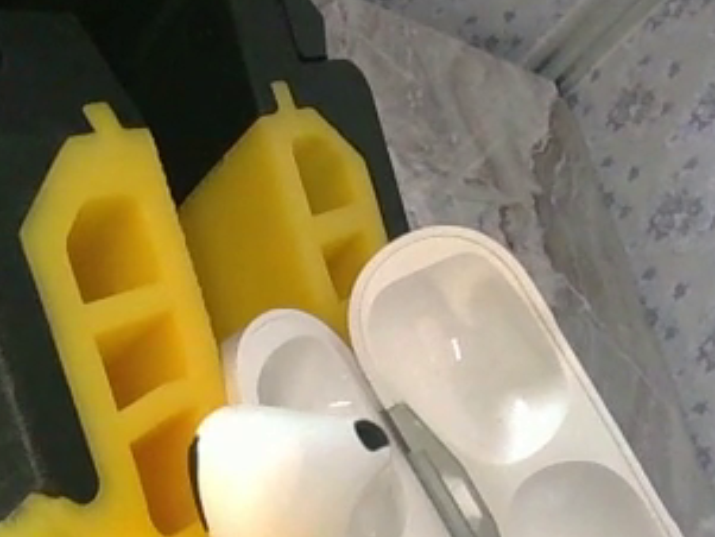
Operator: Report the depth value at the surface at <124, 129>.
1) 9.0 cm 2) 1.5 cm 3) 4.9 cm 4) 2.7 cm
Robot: 1
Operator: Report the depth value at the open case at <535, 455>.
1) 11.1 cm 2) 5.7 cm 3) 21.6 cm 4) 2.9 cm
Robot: 1
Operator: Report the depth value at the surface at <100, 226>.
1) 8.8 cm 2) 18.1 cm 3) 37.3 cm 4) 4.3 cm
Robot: 1
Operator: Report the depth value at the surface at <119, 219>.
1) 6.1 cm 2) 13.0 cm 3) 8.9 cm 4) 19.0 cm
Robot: 3
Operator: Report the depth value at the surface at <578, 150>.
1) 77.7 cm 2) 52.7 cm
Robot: 1
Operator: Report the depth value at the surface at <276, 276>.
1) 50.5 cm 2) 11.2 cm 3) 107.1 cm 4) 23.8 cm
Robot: 2
